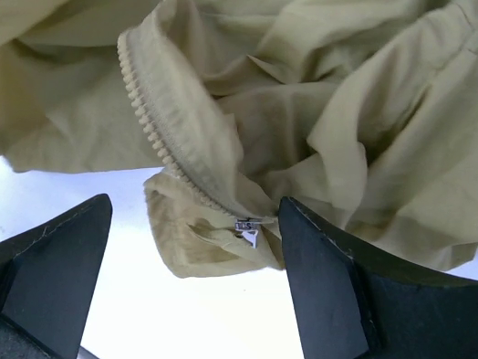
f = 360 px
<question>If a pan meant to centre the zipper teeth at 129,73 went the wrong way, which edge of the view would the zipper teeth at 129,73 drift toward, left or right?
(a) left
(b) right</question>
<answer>a</answer>
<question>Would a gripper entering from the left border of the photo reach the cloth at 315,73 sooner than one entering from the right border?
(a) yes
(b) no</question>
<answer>b</answer>
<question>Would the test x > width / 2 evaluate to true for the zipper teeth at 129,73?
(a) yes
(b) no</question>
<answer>b</answer>
